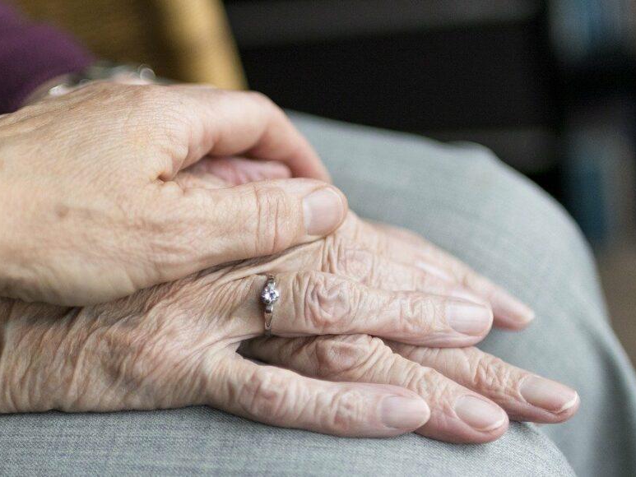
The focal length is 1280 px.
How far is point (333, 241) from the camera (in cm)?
43.2
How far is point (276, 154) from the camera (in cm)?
46.2
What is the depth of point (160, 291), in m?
0.405
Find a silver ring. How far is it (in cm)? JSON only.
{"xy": [269, 301], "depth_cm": 39.9}
